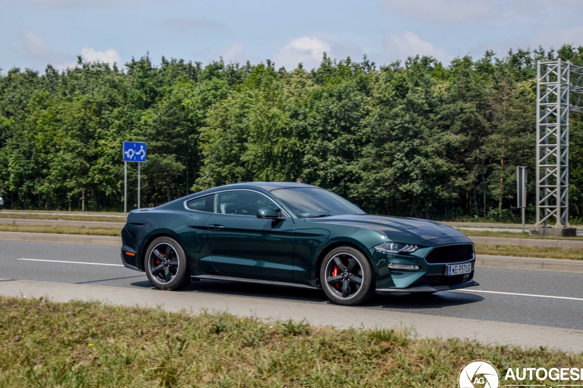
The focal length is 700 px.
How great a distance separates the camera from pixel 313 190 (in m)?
9.97

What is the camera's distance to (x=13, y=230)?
23.1 meters

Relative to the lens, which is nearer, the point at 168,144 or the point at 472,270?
the point at 472,270

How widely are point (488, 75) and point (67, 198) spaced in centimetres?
3725

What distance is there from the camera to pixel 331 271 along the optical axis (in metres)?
8.65

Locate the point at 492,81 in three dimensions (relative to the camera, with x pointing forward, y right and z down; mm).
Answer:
(43981, 12602, -7087)

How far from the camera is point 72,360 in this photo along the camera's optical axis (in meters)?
5.57

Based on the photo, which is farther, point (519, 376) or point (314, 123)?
point (314, 123)

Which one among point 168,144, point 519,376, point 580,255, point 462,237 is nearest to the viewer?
point 519,376

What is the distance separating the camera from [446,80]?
59.9m

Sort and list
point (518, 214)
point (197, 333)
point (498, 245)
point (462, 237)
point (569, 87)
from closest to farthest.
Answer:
point (197, 333)
point (462, 237)
point (498, 245)
point (569, 87)
point (518, 214)

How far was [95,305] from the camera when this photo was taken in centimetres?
765

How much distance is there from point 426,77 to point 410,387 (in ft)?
139

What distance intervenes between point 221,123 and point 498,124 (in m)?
21.7

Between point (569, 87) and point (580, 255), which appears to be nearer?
point (580, 255)

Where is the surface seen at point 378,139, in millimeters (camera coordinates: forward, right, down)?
(42146, 5254, -3287)

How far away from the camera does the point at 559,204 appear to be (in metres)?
25.1

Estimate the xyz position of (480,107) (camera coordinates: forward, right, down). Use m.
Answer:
(41.93, 11.33, -5.18)

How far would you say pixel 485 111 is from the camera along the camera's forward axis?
137ft

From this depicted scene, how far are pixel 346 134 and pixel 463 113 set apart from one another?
7.40 m

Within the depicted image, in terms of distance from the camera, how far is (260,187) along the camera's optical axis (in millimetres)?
9615

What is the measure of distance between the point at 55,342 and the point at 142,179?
49039mm

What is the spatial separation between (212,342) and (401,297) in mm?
4170
